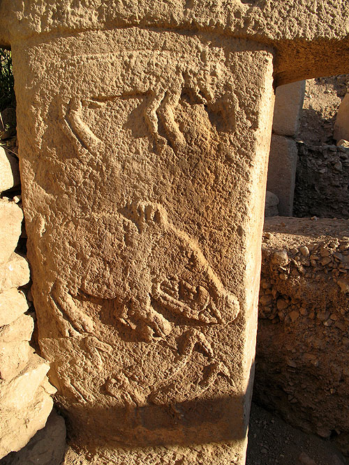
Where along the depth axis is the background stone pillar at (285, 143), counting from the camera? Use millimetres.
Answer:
4871
